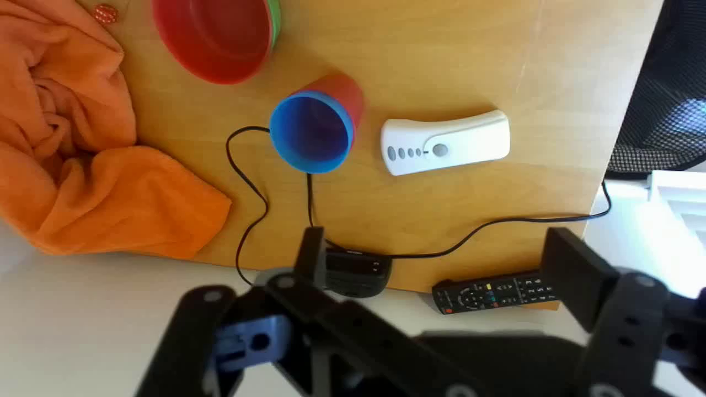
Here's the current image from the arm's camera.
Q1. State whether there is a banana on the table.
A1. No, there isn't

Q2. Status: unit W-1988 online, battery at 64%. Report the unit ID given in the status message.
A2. W-1988

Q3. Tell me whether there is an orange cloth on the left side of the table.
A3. Yes, an orange cloth is on the left side.

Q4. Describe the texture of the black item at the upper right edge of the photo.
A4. Mesh, net-like

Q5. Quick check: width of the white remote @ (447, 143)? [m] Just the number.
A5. 0.047

